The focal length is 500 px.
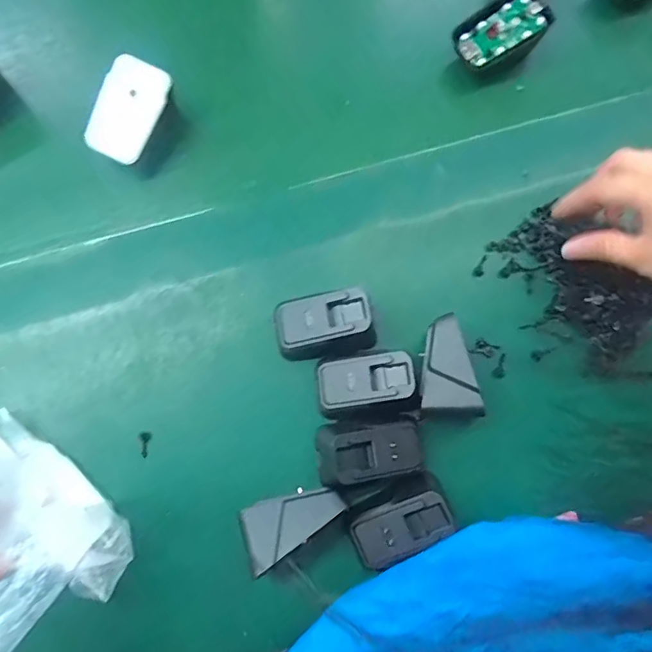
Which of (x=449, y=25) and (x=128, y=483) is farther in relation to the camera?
(x=449, y=25)

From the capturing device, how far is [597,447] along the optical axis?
35.7cm

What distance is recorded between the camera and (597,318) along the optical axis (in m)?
0.36

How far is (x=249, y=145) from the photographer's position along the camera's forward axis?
1.575 ft

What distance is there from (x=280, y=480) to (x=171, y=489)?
0.07m

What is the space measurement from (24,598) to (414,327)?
0.915ft

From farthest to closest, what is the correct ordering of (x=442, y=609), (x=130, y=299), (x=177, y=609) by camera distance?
1. (x=130, y=299)
2. (x=177, y=609)
3. (x=442, y=609)

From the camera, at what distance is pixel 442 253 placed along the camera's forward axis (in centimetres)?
35.8

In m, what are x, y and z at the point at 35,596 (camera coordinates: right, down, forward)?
(-0.155, 0.145, 0.267)

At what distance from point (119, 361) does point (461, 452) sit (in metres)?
0.24

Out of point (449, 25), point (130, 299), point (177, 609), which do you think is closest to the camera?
point (177, 609)

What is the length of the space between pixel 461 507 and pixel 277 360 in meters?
0.16

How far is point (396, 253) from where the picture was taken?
0.35m

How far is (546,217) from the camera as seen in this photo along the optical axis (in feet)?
1.23

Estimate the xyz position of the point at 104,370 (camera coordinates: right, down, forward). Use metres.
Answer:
(-0.150, 0.030, 0.338)

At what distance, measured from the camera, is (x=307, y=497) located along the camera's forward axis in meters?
0.30

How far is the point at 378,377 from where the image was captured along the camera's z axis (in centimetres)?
32.7

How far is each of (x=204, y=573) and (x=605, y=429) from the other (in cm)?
29.2

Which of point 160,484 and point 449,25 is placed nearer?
point 160,484

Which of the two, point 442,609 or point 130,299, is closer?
point 442,609

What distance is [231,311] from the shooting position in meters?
0.35

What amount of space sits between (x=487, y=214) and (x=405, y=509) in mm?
220

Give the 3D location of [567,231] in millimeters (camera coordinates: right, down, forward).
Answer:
(179, -70, 371)
